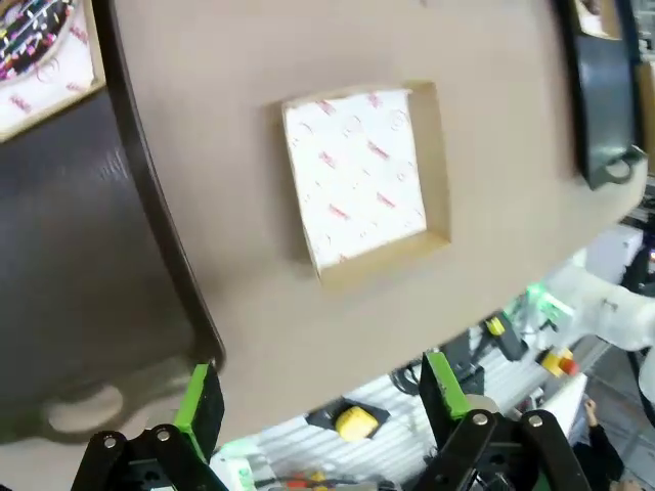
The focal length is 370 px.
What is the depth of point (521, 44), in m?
0.330
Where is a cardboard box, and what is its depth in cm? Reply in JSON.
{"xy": [364, 145], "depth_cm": 29.2}
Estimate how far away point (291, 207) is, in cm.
28.4
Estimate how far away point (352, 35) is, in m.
0.260
